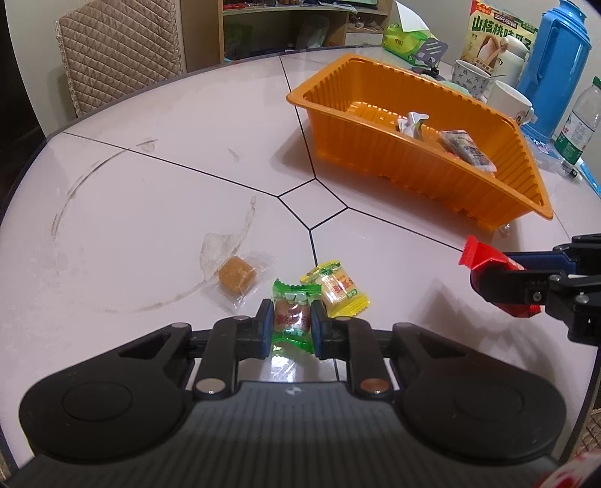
camera depth of pixel x=308, y=56: 19.7 inches
Euclidean distance pixel x=321, y=38 to pixel x=364, y=360: 54.3 inches
closest between pixel x=422, y=350 and pixel x=321, y=239: Pixel x=422, y=350
pixel x=317, y=13 vs pixel x=364, y=360 depth delta: 35.6 inches
pixel x=321, y=38 observed depth: 41.7 inches
